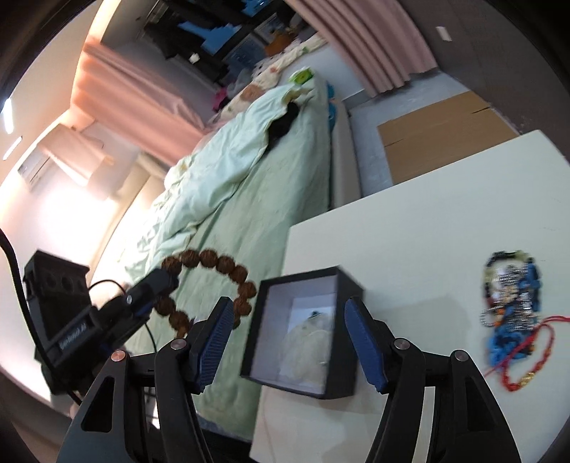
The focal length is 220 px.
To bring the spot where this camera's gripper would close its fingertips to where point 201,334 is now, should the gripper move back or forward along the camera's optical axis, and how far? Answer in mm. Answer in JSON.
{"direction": "back", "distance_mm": 48}

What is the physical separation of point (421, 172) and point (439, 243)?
29.51 inches

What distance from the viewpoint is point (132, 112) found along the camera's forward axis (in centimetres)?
145.6

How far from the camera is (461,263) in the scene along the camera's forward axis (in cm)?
15.6

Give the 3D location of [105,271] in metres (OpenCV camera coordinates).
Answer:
(-1.643, 0.241, 1.469)

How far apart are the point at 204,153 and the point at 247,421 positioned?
1.28m

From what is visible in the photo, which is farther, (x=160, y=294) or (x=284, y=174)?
(x=284, y=174)

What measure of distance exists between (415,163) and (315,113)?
18.80 inches

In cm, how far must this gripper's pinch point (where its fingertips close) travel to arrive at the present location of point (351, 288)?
8.5

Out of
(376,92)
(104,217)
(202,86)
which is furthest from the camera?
(202,86)

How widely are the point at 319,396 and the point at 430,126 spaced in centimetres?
118.4

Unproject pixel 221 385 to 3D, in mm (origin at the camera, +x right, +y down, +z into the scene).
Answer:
(-106, 223, 286)

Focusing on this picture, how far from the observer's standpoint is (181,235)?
2.706 ft

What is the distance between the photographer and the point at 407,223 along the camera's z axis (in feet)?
0.72

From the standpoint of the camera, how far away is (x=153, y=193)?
6.664 ft

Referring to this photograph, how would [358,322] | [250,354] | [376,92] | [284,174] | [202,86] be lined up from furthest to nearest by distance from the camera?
[202,86] → [376,92] → [284,174] → [250,354] → [358,322]

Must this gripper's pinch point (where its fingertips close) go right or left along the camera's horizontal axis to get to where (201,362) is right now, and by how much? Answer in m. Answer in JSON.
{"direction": "left", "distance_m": 0.033}

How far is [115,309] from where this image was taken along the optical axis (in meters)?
0.12

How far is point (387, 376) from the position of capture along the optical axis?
61mm

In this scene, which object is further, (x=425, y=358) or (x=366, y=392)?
(x=366, y=392)

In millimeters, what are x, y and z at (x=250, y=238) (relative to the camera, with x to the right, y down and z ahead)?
(-77, -13, 451)

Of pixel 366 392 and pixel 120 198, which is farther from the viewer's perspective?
pixel 120 198

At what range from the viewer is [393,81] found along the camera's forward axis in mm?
1038

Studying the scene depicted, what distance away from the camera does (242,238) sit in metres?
0.48

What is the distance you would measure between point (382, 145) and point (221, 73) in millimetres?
1750

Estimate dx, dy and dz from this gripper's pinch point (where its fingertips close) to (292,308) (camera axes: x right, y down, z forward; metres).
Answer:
(0.005, 0.044, 0.141)

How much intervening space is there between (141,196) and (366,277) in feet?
7.95
